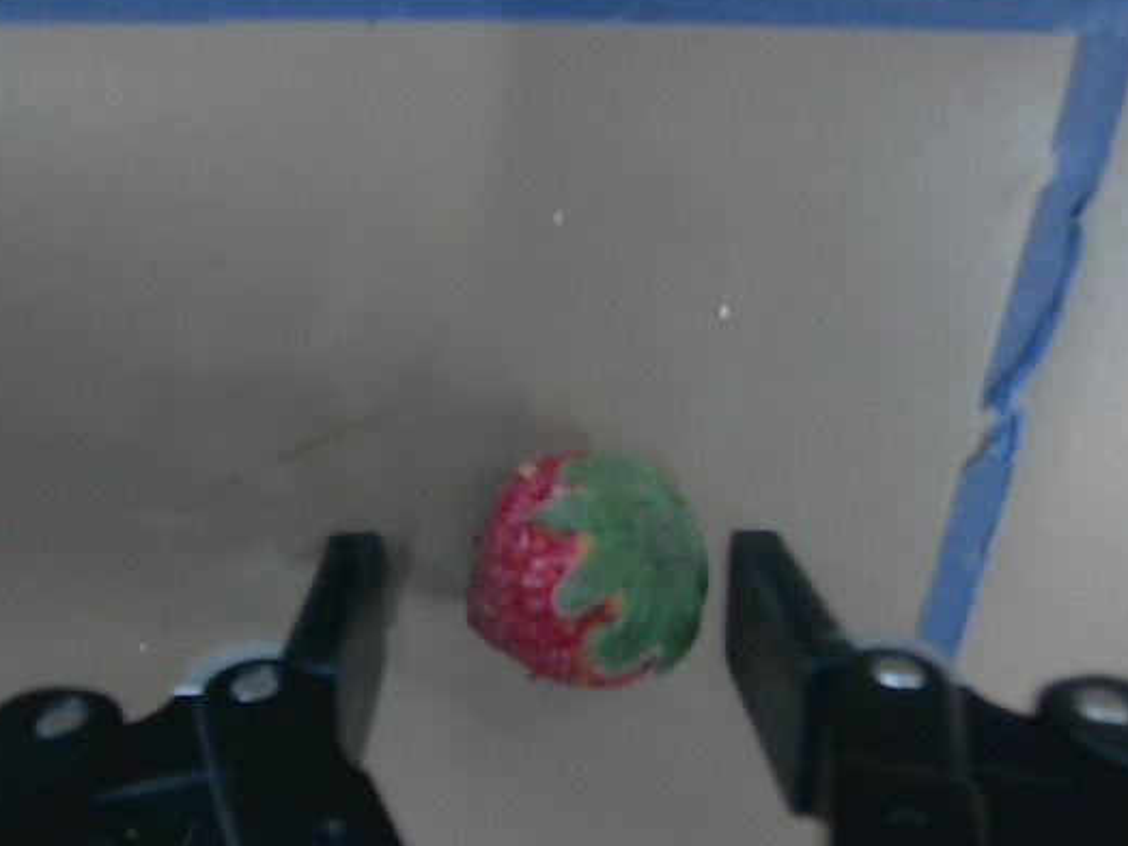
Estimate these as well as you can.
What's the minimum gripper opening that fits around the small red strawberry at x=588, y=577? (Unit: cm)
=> The small red strawberry at x=588, y=577: about 3.2 centimeters.
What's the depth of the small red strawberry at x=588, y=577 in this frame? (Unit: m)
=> Approximately 0.127 meters.
